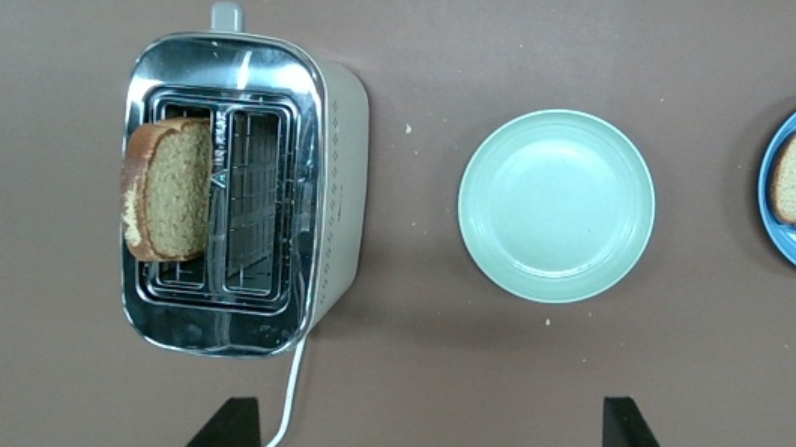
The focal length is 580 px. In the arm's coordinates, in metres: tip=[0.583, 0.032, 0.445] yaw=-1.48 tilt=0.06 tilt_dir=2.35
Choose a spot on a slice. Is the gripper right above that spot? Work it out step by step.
Slice: pixel (167, 167)
Spot straight below the gripper: (479, 197)
Offset right in the picture ≈ -0.214 m
Offset up in the picture ≈ 0.052 m
Picture right, in the arm's axes = (cos(yaw), sin(yaw)) = (cos(-1.48), sin(-1.48)) = (0.091, -0.996)
Picture up, in the arm's axes = (-sin(yaw), cos(yaw)) = (0.996, 0.091)
Move = offset right × picture right + offset up × picture up = -0.214 × (0.091, -0.996) + 0.052 × (0.996, 0.091) = (0.032, 0.218) m
New position = tip + move = (0.583, 0.032) + (0.032, 0.218) = (0.615, 0.250) m
Length of the move = √(0.032² + 0.218²) = 0.220 m
Lined up (within 0.02 m)? 0.220 ≥ 0.02, so no
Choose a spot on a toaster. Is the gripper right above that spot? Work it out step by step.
Toaster: pixel (287, 108)
Spot straight below the gripper: (479, 197)
Offset right in the picture ≈ -0.134 m
Offset up in the picture ≈ 0.092 m
Picture right, in the arm's axes = (cos(yaw), sin(yaw)) = (cos(-1.48), sin(-1.48)) = (0.091, -0.996)
Picture up, in the arm's axes = (-sin(yaw), cos(yaw)) = (0.996, 0.091)
Move = offset right × picture right + offset up × picture up = -0.134 × (0.091, -0.996) + 0.092 × (0.996, 0.091) = (0.079, 0.142) m
New position = tip + move = (0.583, 0.032) + (0.079, 0.142) = (0.662, 0.174) m
Length of the move = √(0.079² + 0.142²) = 0.162 m
Lined up (within 0.02 m)? 0.162 ≥ 0.02, so no
